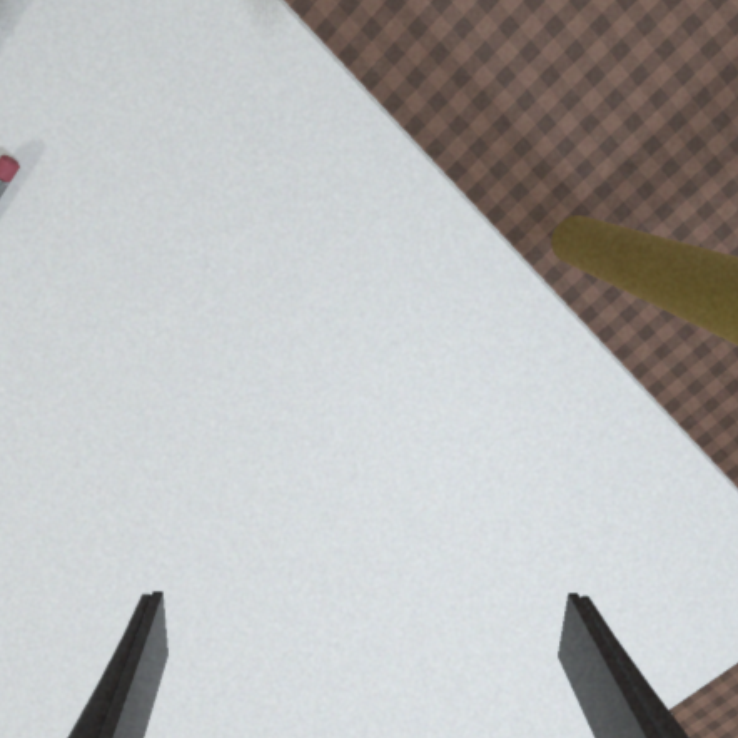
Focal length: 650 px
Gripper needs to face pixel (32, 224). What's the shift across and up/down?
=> left 15.6 cm, up 5.1 cm
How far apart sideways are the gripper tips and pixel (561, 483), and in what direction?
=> right 13.2 cm
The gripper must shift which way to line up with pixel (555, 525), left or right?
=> right
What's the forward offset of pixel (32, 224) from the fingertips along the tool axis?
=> 23.2 cm
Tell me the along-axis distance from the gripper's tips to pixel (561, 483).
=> 22.9 cm
